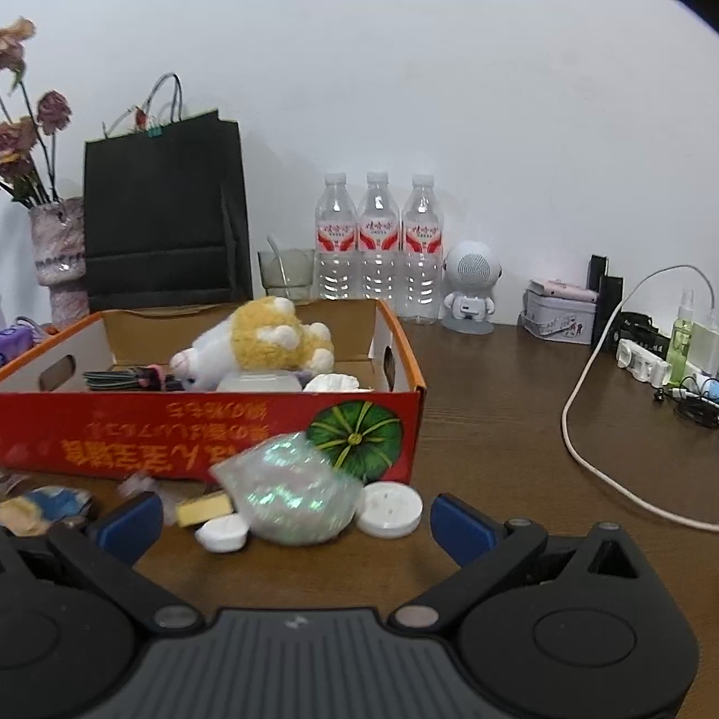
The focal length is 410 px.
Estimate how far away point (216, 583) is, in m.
0.192
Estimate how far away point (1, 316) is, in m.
0.427
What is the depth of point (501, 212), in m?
0.535
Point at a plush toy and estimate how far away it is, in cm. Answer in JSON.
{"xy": [264, 335], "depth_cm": 30.5}
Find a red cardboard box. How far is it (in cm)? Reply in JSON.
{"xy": [42, 418], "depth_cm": 24.8}
